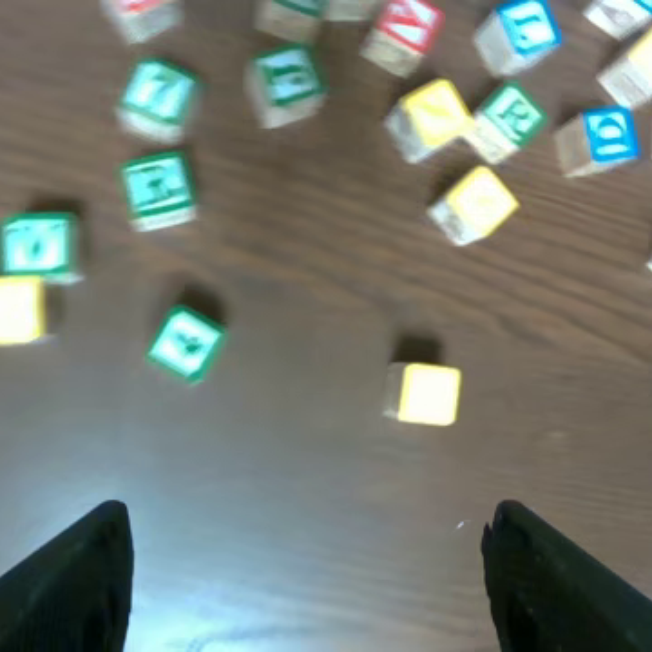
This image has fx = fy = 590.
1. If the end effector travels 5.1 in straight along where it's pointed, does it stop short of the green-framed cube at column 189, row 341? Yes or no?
Yes.
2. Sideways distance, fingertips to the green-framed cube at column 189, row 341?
Left: 2.3 in.
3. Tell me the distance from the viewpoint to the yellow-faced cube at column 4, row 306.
11.0 in.
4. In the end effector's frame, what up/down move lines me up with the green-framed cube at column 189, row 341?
Down: 2.5 in.
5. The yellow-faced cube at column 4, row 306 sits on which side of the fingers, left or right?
Left.
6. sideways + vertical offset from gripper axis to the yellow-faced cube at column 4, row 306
Left: 5.6 in, then down: 1.7 in.
